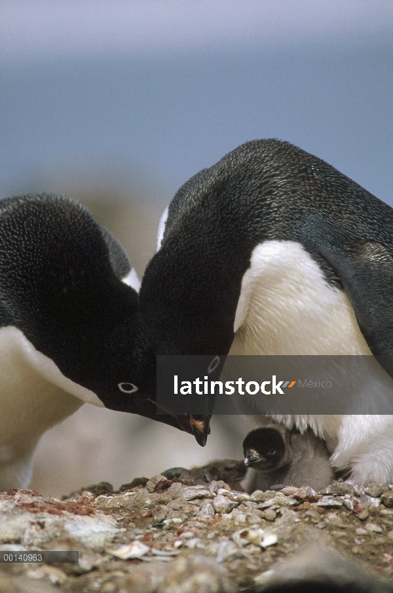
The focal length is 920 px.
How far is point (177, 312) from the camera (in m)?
1.101
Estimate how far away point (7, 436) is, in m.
1.298
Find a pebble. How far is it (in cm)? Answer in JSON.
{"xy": [130, 550], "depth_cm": 91.4}
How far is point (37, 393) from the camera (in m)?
1.274
